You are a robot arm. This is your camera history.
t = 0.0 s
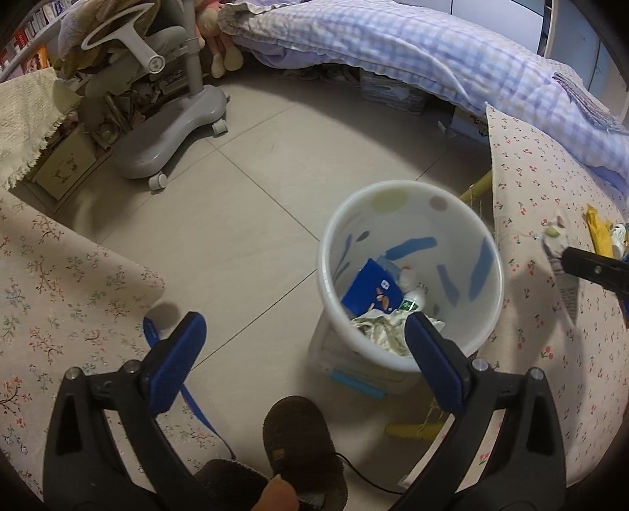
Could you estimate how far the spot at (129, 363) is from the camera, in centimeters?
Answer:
Roughly 6 cm.
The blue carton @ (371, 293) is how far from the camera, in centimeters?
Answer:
That's 28 cm.
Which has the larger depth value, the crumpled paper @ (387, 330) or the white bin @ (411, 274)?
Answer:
The white bin is more distant.
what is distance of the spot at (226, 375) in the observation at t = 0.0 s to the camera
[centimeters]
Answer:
Estimated at 43 cm.
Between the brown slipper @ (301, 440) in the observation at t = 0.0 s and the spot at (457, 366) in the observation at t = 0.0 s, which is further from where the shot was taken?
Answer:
Farther: the brown slipper @ (301, 440) in the observation at t = 0.0 s
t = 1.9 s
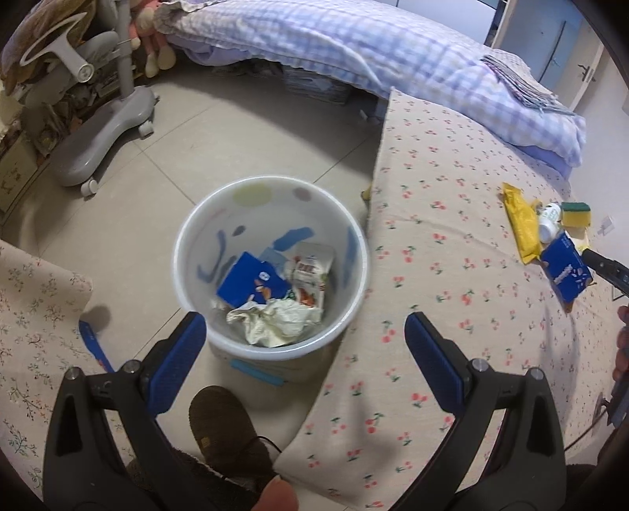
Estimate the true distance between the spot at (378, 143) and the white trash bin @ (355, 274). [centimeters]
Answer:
Estimated: 69 cm.
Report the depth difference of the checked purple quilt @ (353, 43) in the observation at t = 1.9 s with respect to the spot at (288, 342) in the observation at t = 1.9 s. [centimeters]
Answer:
14 cm more distance.
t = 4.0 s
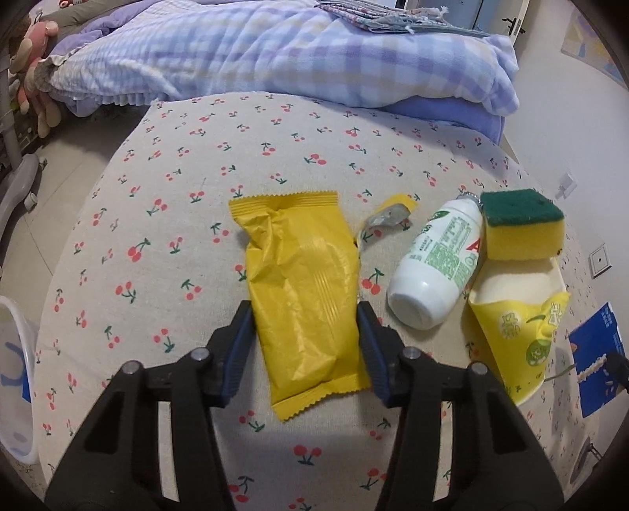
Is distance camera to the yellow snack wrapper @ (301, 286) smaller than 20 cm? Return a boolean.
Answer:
true
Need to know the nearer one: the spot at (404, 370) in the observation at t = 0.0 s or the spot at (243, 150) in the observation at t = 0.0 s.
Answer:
It looks like the spot at (404, 370) in the observation at t = 0.0 s is nearer.
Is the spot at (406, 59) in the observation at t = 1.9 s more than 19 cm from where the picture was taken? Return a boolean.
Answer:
true
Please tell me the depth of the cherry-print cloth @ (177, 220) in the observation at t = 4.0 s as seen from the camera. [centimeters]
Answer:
15 cm or so.
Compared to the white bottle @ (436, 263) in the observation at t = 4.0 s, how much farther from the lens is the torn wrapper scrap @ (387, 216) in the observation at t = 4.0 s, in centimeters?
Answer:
3 cm farther.
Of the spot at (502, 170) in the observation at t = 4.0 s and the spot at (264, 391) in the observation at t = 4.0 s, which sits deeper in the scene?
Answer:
The spot at (502, 170) in the observation at t = 4.0 s is more distant.
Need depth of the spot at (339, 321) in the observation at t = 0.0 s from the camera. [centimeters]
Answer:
I'd estimate 17 cm.
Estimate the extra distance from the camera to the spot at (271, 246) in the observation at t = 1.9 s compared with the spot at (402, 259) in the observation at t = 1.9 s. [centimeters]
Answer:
15 cm, approximately.
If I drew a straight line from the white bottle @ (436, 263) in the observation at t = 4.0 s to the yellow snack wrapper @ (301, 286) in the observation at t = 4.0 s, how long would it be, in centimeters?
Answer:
I'd say 8 cm.
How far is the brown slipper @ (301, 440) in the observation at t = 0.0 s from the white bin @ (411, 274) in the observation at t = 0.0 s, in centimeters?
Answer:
Roughly 31 cm.
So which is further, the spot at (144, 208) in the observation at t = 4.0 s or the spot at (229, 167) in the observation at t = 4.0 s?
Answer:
The spot at (229, 167) in the observation at t = 4.0 s is the farther one.
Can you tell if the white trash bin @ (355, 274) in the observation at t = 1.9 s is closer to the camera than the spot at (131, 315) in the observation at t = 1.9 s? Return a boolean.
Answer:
true
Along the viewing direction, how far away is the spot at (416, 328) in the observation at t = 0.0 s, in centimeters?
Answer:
It's about 9 cm away.
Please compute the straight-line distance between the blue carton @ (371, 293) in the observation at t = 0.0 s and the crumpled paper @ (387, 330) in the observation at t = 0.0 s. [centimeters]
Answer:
I get 5 cm.
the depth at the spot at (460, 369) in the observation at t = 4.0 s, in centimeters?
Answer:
7 cm from the camera.
